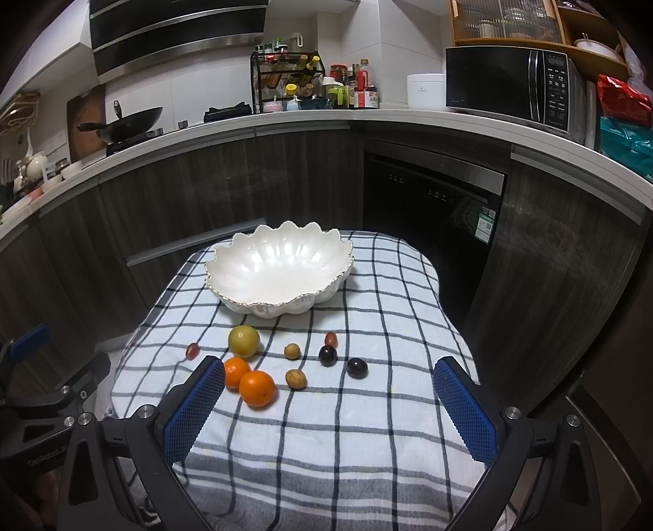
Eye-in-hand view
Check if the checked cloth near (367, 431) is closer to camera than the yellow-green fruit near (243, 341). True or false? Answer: True
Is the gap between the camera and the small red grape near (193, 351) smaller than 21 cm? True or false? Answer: False
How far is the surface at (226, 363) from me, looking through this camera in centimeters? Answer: 29.9
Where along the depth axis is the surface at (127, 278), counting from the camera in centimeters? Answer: 78.4
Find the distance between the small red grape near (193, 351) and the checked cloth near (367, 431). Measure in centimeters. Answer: 28.3
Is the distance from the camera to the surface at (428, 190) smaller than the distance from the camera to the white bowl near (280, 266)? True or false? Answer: False
